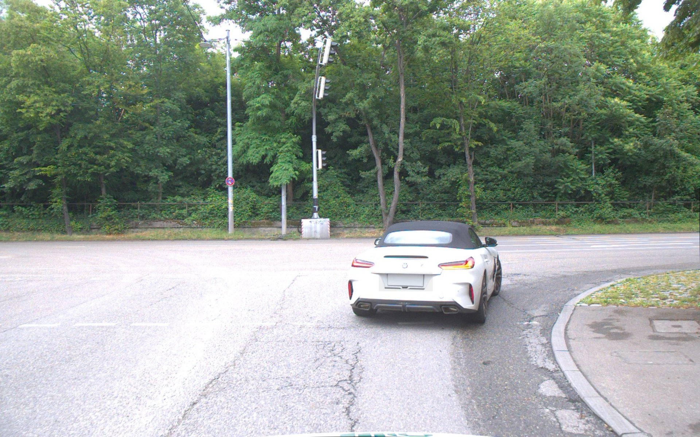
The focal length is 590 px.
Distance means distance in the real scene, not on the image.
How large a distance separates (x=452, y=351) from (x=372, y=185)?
2702cm

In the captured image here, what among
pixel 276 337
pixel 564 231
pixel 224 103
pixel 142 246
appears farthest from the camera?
pixel 224 103

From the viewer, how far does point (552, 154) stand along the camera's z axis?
119ft

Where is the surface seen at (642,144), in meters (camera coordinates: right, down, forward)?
(15.17, -3.55, 31.16)

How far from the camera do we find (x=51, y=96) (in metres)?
26.2

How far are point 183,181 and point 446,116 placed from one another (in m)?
15.9

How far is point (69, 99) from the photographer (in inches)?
1061

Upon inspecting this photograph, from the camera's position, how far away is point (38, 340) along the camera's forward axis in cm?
691

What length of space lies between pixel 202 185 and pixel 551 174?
19.9 meters

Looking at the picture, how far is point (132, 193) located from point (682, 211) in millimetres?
30362

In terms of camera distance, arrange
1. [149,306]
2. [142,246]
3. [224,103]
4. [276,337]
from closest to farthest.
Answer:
[276,337] → [149,306] → [142,246] → [224,103]

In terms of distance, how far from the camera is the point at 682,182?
107 feet

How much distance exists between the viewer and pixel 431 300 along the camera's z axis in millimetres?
7128

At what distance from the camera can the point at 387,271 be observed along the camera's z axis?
740 cm

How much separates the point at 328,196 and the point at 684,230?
60.8 feet

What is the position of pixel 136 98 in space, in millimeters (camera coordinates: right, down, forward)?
(-11153, -5690, 30012)

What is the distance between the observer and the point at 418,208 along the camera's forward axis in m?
32.0

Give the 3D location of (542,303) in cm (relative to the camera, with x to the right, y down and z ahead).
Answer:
(303, 137, 955)

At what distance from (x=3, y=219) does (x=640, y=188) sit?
34.9m

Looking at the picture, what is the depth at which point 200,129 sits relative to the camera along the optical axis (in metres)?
37.5

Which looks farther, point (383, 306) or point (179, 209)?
point (179, 209)

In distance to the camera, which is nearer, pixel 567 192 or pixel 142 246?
pixel 142 246

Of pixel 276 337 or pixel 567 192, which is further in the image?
pixel 567 192
